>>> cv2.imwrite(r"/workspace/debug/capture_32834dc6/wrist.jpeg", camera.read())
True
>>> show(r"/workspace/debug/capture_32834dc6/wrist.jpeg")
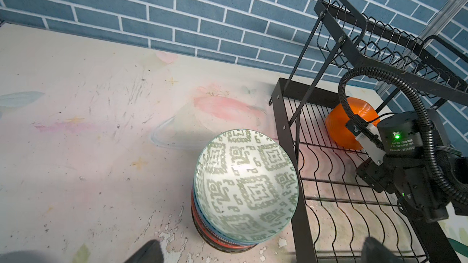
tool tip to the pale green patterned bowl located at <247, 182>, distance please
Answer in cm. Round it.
18cm.
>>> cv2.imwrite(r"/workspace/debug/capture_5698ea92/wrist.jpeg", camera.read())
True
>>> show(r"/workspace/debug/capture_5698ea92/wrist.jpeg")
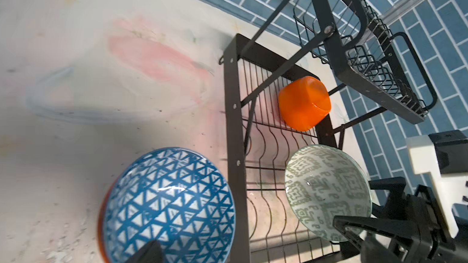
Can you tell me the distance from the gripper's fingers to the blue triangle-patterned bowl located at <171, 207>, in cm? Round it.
16cm.
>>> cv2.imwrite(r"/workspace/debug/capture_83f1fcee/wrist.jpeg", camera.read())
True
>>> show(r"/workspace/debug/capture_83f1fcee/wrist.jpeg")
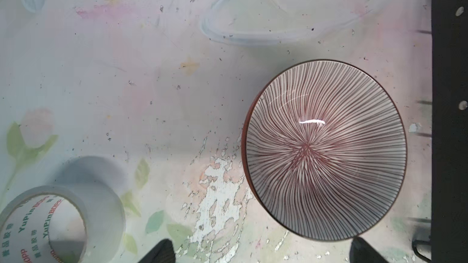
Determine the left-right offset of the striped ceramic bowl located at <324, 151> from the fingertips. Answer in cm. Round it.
Right: 6cm.
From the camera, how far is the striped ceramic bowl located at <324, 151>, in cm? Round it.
18cm.
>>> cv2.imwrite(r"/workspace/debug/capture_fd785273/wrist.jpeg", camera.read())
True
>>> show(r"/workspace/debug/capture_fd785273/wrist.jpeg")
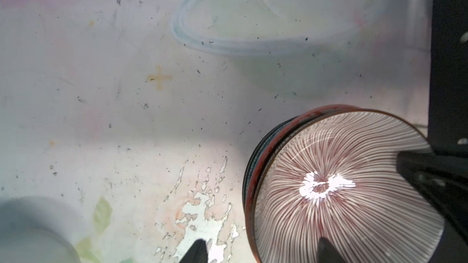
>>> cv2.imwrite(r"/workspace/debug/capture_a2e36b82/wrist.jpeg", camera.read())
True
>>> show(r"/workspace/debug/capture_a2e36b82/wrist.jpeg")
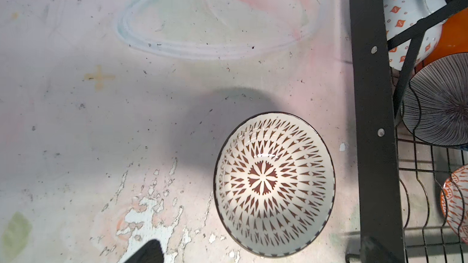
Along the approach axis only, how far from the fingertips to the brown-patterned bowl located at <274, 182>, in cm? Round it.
11cm.
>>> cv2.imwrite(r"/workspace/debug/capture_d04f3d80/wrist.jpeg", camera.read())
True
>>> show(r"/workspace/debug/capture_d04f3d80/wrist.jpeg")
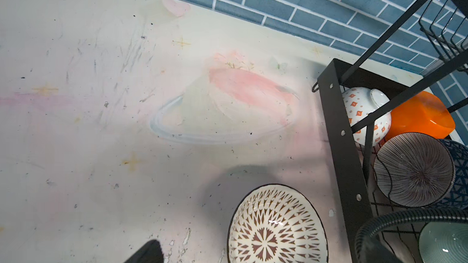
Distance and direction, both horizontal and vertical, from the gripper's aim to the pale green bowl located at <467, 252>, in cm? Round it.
Right: 30cm, then down: 19cm.
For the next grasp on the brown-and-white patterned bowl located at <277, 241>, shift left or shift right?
Right.
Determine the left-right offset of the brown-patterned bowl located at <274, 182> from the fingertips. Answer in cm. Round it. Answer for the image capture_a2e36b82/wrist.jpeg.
Right: 2cm.
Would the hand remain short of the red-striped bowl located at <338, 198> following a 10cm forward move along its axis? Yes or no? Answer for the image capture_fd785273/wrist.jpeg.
No.
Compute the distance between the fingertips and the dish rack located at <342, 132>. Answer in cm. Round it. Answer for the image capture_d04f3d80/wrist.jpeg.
27cm.
